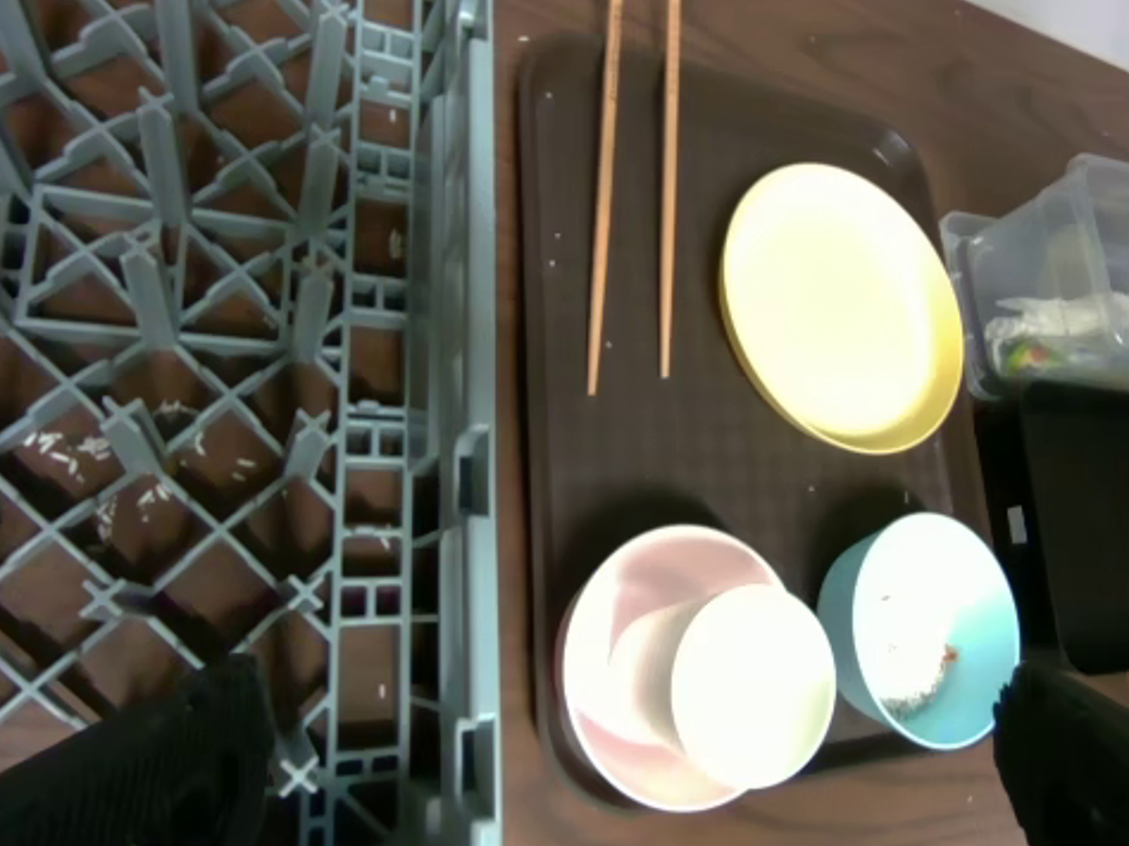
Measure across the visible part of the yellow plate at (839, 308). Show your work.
Actual size ≈ 17.8 cm
Edges: (841, 170), (841, 446)
Apparent size = 446 - 170 = 276 px
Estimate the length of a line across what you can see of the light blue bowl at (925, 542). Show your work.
Actual size ≈ 12.0 cm
Edges: (892, 525), (956, 747)
Apparent size = √((956 - 892)² + (747 - 525)²) = 231 px
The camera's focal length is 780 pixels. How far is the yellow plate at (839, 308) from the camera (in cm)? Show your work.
Depth = focal length · actual size / apparent size = 780 · 17.8 / 276 = 50.3 cm
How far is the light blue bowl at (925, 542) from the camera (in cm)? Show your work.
Depth = focal length · actual size / apparent size = 780 · 12.0 / 231 = 40.5 cm
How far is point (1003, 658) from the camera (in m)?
0.431
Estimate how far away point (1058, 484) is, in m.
0.545
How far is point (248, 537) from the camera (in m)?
0.311
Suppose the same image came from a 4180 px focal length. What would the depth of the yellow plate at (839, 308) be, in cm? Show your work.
Depth = focal length · actual size / apparent size = 4180 · 17.8 / 276 = 269.6 cm
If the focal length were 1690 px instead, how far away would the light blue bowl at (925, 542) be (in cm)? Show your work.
Depth = focal length · actual size / apparent size = 1690 · 12.0 / 231 = 87.8 cm
